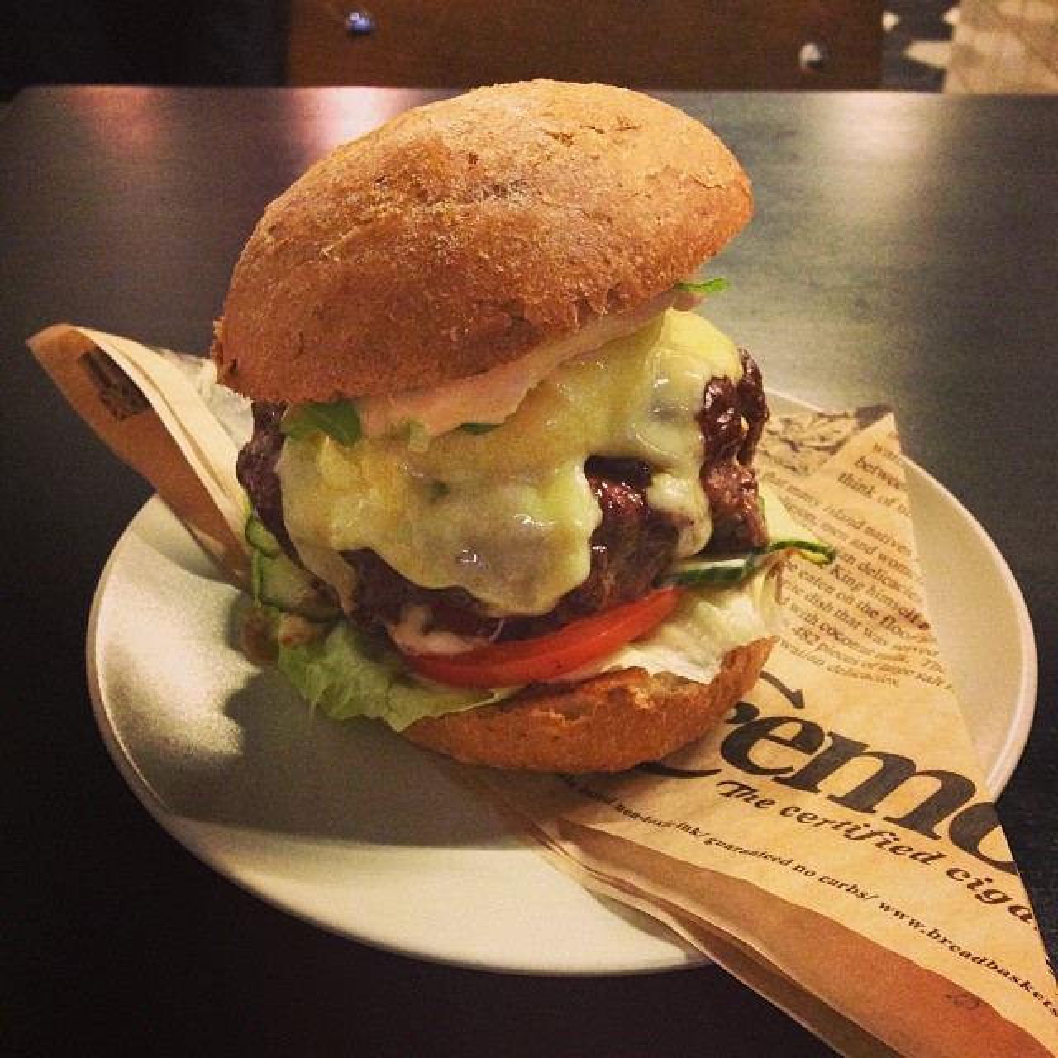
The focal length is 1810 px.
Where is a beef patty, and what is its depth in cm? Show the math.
Position in the image: (610, 544)
Edge pixels: (293, 554), (754, 495)
Apparent size = sqrt((754 - 293)**2 + (554 - 495)**2) = 465 px
Actual size ~ 9.3 cm
Distance = focal length * actual size / apparent size = 1810 * 9.3 / 465 = 36.2 cm
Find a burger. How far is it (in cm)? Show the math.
Position in the image: (509, 433)
Edge pixels: (475, 91), (544, 766)
Apparent size = sqrt((544 - 475)**2 + (766 - 91)**2) = 679 px
Actual size ~ 13.2 cm
Distance = focal length * actual size / apparent size = 1810 * 13.2 / 679 = 35.2 cm
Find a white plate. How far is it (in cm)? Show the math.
Position in the image: (392, 792)
Edge pixels: (128, 779), (1027, 726)
Apparent size = sqrt((1027 - 128)**2 + (779 - 726)**2) = 901 px
Actual size ~ 17.9 cm
Distance = focal length * actual size / apparent size = 1810 * 17.9 / 901 = 36.0 cm
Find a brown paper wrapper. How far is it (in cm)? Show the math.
Position in the image: (759, 799)
Edge pixels: (57, 328), (1057, 989)
Apparent size = sqrt((1057 - 57)**2 + (989 - 328)**2) = 1199 px
Actual size ~ 23.2 cm
Distance = focal length * actual size / apparent size = 1810 * 23.2 / 1199 = 35.0 cm
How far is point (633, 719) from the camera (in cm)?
35.7
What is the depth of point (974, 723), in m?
0.36
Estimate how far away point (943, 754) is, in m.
0.35
